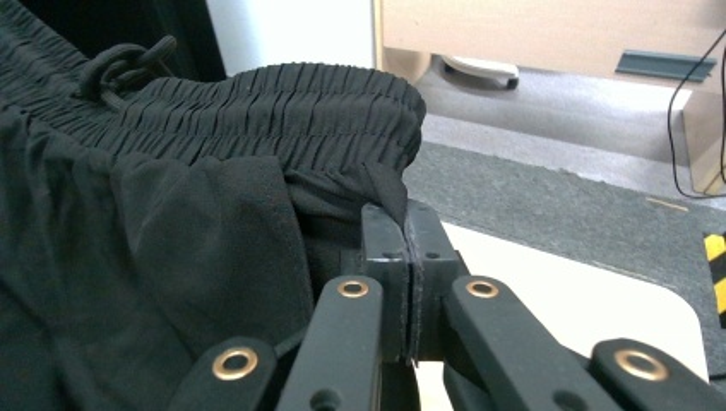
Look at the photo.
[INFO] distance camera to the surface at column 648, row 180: 3.9 ft
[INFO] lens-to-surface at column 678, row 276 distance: 3.1 ft
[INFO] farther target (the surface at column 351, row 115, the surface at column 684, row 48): the surface at column 684, row 48
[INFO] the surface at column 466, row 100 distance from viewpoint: 5.4 ft
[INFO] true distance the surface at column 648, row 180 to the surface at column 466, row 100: 2.5 ft
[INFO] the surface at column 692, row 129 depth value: 4.3 ft
